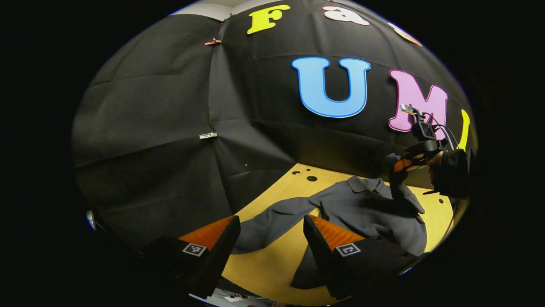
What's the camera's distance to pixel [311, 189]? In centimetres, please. 55.9 cm
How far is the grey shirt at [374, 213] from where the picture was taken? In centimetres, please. 33.2 cm
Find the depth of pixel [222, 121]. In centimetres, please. 69.9 cm
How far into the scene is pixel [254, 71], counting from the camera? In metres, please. 0.595 m
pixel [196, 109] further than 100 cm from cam no
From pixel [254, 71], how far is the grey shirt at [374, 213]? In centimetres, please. 90.7 cm
